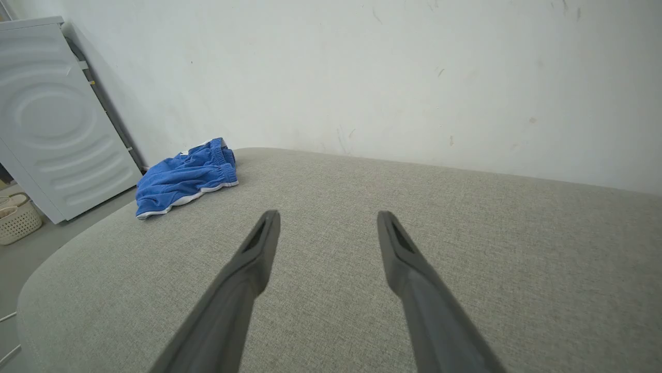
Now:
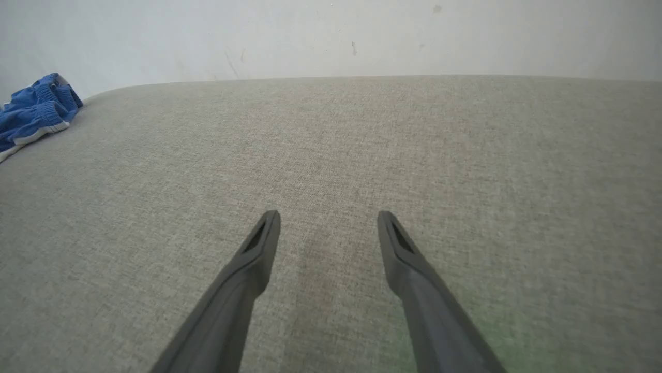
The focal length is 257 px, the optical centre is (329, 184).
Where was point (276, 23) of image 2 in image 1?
[387, 115]
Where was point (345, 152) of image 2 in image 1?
[482, 253]
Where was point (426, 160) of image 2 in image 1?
[548, 271]
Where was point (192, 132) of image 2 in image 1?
[350, 212]
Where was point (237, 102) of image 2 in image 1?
[374, 188]
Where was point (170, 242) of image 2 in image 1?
[372, 301]
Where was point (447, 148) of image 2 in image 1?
[563, 263]
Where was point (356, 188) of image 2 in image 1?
[499, 285]
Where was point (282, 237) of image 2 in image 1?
hidden
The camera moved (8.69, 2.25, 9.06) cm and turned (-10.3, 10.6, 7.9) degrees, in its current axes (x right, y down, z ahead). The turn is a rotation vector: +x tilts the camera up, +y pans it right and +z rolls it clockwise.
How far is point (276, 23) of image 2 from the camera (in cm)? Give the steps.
Match in image 1: (387, 115)
Lens distortion: small
Corrected for the turn = (387, 115) rotated by (10.3, -10.6, -7.9) degrees = (327, 60)
Disparity in x = 327 - 276 = 51 px
Pixels from centre = 327 - 329 = -2 px
Depth = (focal length * move right - pixels from centre * move ahead) / disparity = (257 * 8.69 - (-2) * 9.06) / 51 = (2233.33 - (-18.12)) / 51 = 2251.45 / 51 = 44.1 cm
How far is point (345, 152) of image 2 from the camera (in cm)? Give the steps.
Match in image 1: (482, 253)
Lens distortion: small
Corrected for the turn = (482, 253) rotated by (10.3, -10.6, -7.9) degrees = (425, 185)
Disparity in x = 425 - 345 = 80 px
Pixels from centre = 425 - 329 = 96 px
Depth = (focal length * move right - pixels from centre * move ahead) / disparity = (257 * 8.69 - 96 * 9.06) / 80 = (2233.33 - 869.76) / 80 = 1363.57 / 80 = 17.0 cm
